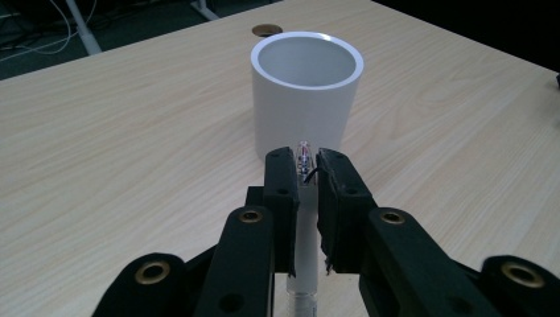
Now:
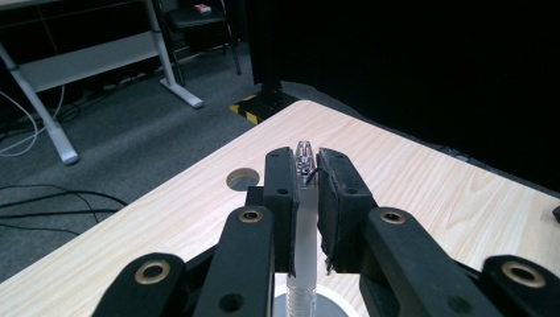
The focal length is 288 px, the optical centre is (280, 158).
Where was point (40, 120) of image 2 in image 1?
[75, 25]
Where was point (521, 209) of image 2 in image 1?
[526, 78]
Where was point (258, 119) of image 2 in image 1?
hidden
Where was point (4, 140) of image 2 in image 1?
[40, 39]
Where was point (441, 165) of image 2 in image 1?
[459, 44]
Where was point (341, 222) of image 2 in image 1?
on the gripper
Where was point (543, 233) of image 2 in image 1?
[542, 94]
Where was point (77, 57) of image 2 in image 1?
out of view
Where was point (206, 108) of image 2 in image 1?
hidden
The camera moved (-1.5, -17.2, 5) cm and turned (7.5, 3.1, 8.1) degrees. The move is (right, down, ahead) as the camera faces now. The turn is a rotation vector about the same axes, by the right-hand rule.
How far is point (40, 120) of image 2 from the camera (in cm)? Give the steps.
Same point in image 1: (75, 25)
Lens distortion: small
Corrected for the turn = (75, 25) rotated by (-7.5, -3.1, -8.1) degrees = (46, 94)
Disparity in y = 94 - 120 = -26 px
Pixels from centre = 94 - 158 = -64 px
Depth = (focal length * move down - pixels from centre * move ahead) / disparity = (288 * (-17.2) - (-64) * 5) / (-26) = (-4953.6 - (-320)) / (-26) = -4633.6 / (-26) = 178.2 cm
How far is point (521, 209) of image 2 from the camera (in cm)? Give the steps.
Same point in image 1: (526, 78)
Lens distortion: small
Corrected for the turn = (526, 78) rotated by (-7.5, -3.1, -8.1) degrees = (483, 90)
Disparity in y = 90 - 209 = -119 px
Pixels from centre = 90 - 158 = -68 px
Depth = (focal length * move down - pixels from centre * move ahead) / disparity = (288 * (-17.2) - (-68) * 5) / (-119) = (-4953.6 - (-340)) / (-119) = -4613.6 / (-119) = 38.8 cm
